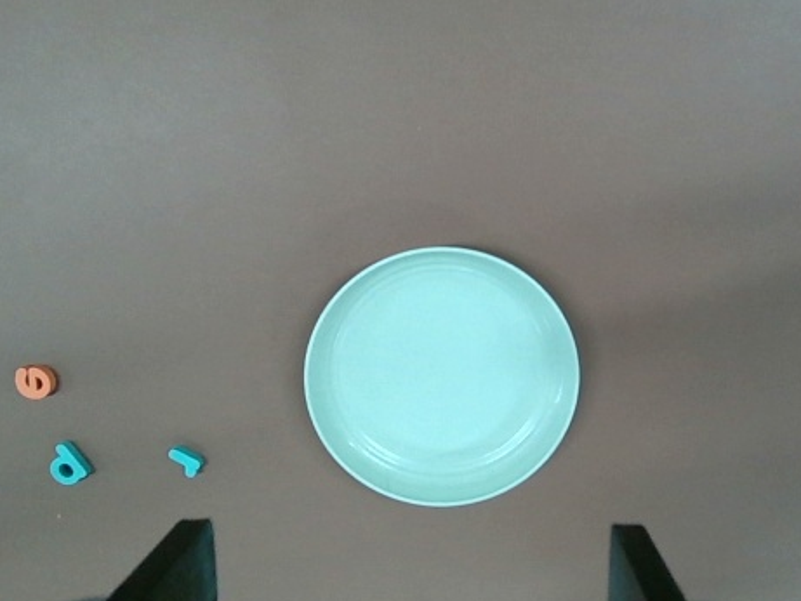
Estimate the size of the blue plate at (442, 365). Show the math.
Actual span ≈ 20.0 cm
Edges: (347, 470), (536, 281)
Apparent span = √((536 - 347)² + (470 - 281)²) = 267 px
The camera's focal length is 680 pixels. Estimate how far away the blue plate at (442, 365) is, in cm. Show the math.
Distance = focal length × actual span / apparent span = 680 × 20.0 / 267 = 50.9 cm
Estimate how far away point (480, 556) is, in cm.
54.8
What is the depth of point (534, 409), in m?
0.510
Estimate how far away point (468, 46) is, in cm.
45.4
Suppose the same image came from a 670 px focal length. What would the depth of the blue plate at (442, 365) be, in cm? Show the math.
Distance = focal length × actual span / apparent span = 670 × 20.0 / 267 = 50.2 cm
